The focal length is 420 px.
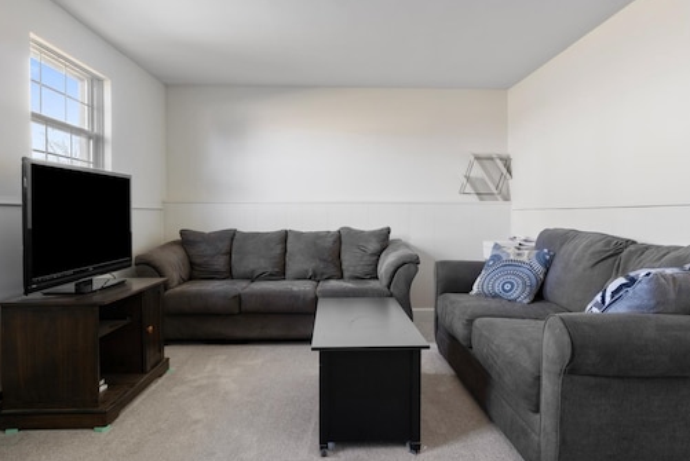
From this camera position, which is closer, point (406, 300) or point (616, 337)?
point (616, 337)

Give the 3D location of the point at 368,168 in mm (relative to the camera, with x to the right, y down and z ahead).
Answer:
(252, -660, 4451)

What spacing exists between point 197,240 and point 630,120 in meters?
3.59

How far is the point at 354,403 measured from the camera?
1.90 metres

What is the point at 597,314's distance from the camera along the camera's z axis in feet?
4.79

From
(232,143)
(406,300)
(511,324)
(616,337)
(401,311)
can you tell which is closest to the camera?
(616,337)

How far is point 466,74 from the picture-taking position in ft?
13.0

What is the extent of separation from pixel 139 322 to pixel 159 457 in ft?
3.21

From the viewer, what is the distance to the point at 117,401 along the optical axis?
2.24m

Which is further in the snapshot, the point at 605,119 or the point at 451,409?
the point at 605,119

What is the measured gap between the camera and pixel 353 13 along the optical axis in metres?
2.73

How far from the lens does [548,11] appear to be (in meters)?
2.69

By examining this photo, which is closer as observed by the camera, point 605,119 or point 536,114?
point 605,119

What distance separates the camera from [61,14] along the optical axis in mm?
2750

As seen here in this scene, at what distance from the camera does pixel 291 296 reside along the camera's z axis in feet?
11.2

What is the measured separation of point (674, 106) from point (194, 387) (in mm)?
3211

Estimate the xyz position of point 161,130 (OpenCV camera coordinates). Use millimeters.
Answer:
(-1866, -1030, 4340)

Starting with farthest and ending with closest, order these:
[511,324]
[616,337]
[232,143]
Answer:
[232,143], [511,324], [616,337]

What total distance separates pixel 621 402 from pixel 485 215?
3173mm

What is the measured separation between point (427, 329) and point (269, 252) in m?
1.63

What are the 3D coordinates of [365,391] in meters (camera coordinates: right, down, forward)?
(0.09, 0.72, 1.89)

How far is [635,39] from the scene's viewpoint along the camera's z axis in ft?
8.31

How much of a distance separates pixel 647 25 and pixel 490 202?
224 centimetres
